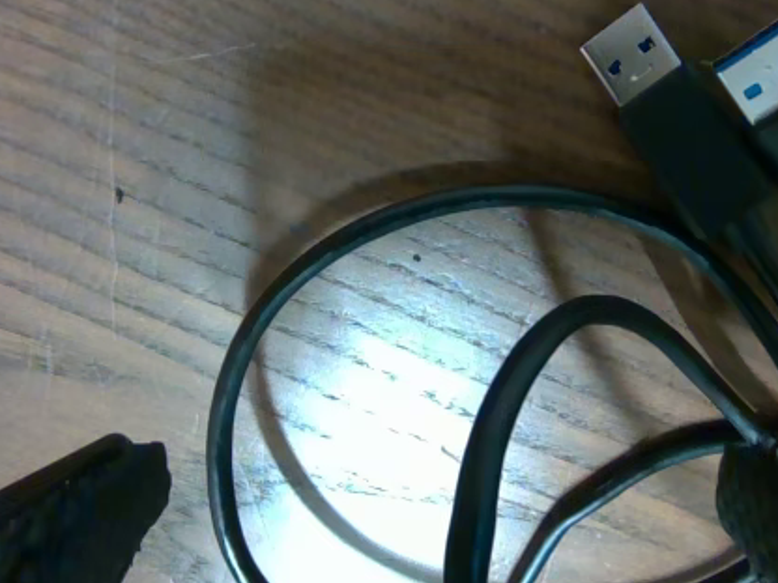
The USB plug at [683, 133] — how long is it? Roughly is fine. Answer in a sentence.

Measured end to end, the USB plug at [683, 133] is approximately 0.04m.

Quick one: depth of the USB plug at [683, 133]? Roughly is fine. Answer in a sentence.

Looking through the camera, the USB plug at [683, 133] is about 0.10m away.

